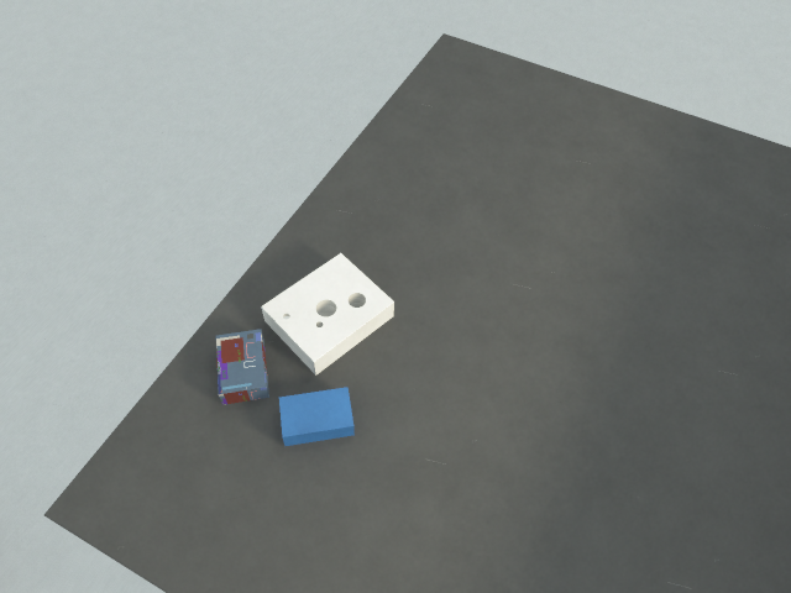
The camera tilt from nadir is 35°.
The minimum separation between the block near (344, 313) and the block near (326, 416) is 3.9 centimeters.
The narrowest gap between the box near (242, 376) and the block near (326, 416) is 2.2 centimeters.
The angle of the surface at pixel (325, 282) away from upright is 90°.
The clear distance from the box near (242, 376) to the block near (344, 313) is 2.0 centimeters.
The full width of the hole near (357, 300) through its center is 2.5 centimeters.
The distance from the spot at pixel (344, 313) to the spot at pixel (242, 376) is 16.1 centimeters.
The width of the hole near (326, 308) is 2.9 centimeters.
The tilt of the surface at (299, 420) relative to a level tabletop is 0°.
